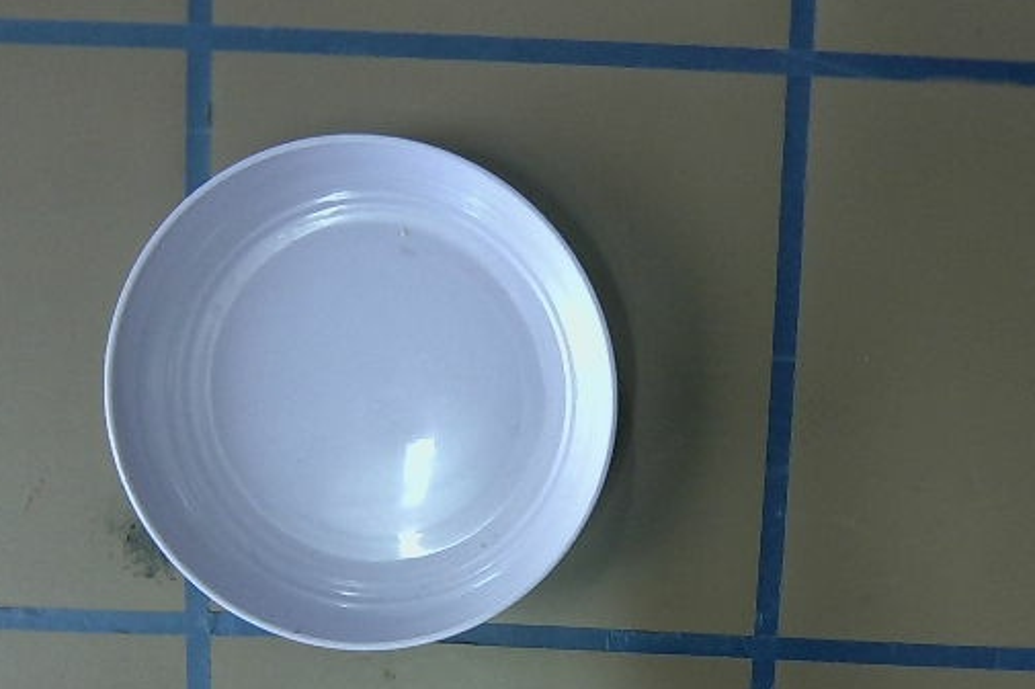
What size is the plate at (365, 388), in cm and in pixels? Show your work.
Actual size ≈ 20.1 cm
Opposite edges: (361, 136), (361, 649)
Size in the image = 649 - 136 = 513 px
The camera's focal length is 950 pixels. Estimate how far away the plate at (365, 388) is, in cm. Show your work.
Depth = focal length · actual size / size in the image = 950 · 20.1 / 513 = 37.2 cm
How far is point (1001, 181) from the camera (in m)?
0.386
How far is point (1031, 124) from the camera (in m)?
0.384
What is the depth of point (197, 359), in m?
0.387
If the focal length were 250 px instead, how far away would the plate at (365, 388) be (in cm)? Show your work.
Depth = focal length · actual size / size in the image = 250 · 20.1 / 513 = 9.8 cm
